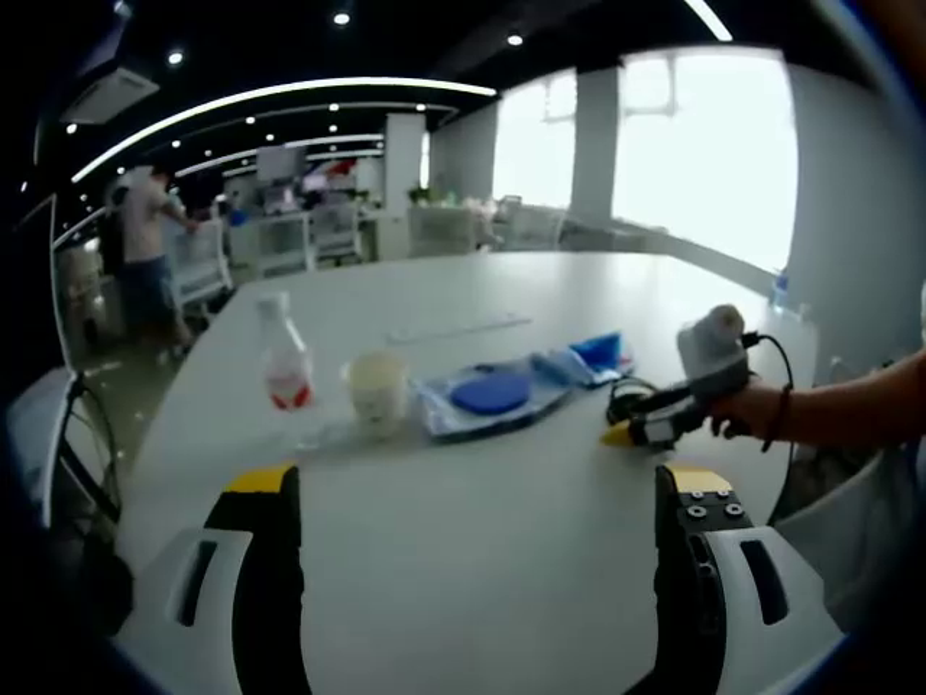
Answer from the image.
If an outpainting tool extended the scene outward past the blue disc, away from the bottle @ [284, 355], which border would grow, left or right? right
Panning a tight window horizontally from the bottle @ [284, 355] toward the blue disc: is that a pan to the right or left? right
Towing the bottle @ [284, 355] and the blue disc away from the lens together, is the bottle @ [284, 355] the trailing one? yes
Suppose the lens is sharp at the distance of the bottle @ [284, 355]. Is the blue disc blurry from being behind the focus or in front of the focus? behind the focus
